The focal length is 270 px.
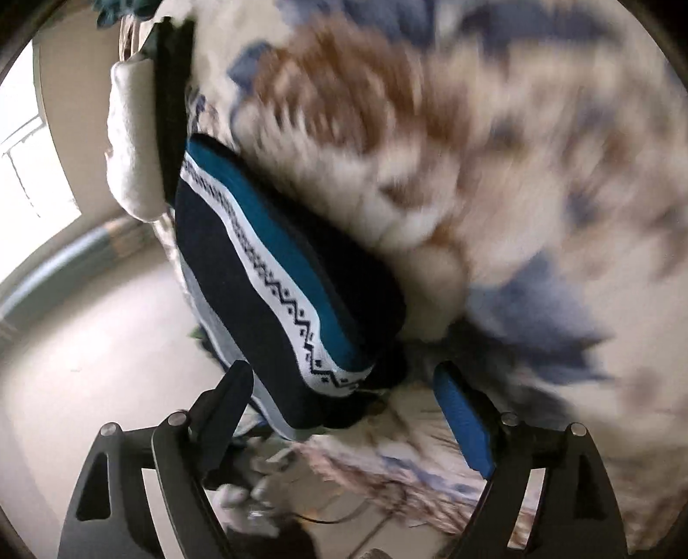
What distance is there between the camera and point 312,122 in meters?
0.111

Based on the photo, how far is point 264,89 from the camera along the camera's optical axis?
12.3 cm

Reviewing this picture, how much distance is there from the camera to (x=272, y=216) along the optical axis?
10.2 centimetres

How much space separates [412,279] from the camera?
0.109 meters

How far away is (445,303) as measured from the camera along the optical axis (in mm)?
103

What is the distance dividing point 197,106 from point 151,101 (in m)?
0.112

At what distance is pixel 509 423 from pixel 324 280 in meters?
0.082

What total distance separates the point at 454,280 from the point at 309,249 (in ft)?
0.183

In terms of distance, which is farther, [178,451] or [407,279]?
[407,279]

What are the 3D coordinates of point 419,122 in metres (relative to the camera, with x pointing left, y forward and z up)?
(-0.026, 0.079, 0.055)

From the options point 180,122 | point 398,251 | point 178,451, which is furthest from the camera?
point 180,122

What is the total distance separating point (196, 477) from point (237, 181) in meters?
0.118

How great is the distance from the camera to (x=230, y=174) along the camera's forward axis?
115mm

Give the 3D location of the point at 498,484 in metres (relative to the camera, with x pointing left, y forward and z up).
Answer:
(-0.040, 0.045, -0.052)

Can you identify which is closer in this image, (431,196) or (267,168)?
(431,196)

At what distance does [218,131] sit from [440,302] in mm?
205

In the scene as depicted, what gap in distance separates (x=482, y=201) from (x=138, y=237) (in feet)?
7.657

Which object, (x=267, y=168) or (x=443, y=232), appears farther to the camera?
(x=267, y=168)

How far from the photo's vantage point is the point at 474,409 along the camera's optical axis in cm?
7.6

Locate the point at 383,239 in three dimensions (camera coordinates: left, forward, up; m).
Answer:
(-0.017, 0.111, 0.017)

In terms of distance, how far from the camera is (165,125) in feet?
0.788

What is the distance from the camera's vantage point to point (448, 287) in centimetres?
9.9

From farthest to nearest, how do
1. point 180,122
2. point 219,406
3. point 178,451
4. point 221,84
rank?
point 180,122
point 221,84
point 219,406
point 178,451
